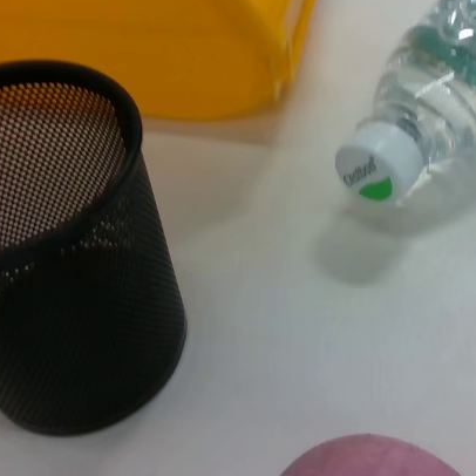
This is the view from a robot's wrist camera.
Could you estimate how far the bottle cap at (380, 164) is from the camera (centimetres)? 27.2 cm
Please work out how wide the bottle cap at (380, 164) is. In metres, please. 0.030 m
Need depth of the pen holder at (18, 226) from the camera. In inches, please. 9.9 in
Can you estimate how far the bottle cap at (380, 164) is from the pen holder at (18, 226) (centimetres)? 13.5 cm
